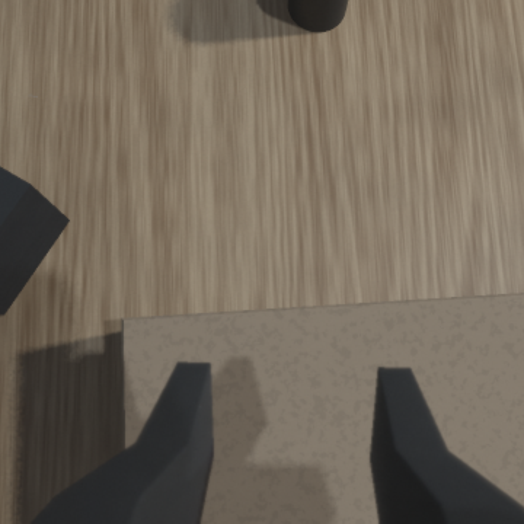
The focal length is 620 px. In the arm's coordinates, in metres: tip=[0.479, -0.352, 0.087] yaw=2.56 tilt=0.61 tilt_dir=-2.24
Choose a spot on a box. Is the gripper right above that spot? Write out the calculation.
Box: at (325, 396)
Where the gripper would land if lowered straight down: (280, 405)
Gap right in the picture ≈ 0.013 m
Gap up in the picture ≈ 0.002 m
Picture right, in the arm's axes = (cos(yaw), sin(yaw)) = (cos(2.56), sin(2.56)) = (-0.836, 0.549)
Picture up, in the arm's axes = (-sin(yaw), cos(yaw)) = (-0.549, -0.836)
Move = gap right · picture right + gap up · picture up = 0.013 · (-0.836, 0.549) + 0.002 · (-0.549, -0.836) = (-0.012, 0.005) m
Goal = tip + move = (0.479, -0.352) + (-0.012, 0.005) = (0.467, -0.347) m
Length of the move = √((-0.012)² + 0.005²) = 0.013 m
Lined up (within 0.02 m)? 0.013 < 0.02, so yes
